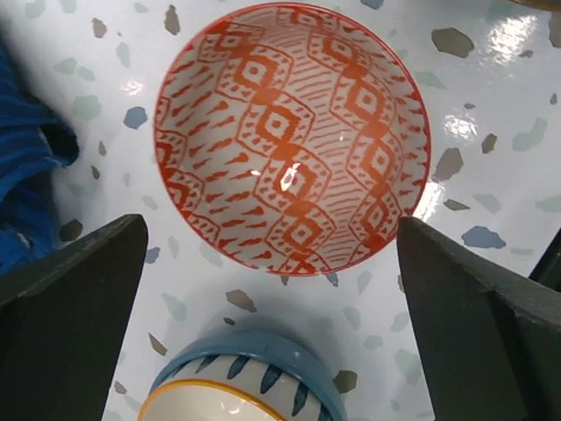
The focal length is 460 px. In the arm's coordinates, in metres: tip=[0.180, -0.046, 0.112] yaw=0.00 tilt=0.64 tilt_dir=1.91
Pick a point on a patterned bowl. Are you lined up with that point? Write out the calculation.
Patterned bowl: pixel (292, 142)
Spot straight below the gripper: (322, 155)
Error right in the picture ~ -0.016 m
Error up in the picture ~ 0.006 m
Picture right, in the arm's axes = (cos(yaw), sin(yaw)) = (cos(0.00), sin(0.00)) = (1.000, 0.000)
Picture up, in the arm's axes = (-sin(yaw), cos(yaw)) = (0.000, 1.000)
Move = error right * picture right + error up * picture up = -0.016 * (1.000, 0.000) + 0.006 * (0.000, 1.000) = (-0.016, 0.006) m
Goal = tip + move = (0.180, -0.046) + (-0.016, 0.006) = (0.164, -0.040) m
Length of the move = sqrt((-0.016)**2 + 0.006**2) = 0.017 m
Lined up (within 0.02 m)? 0.017 < 0.02, so yes
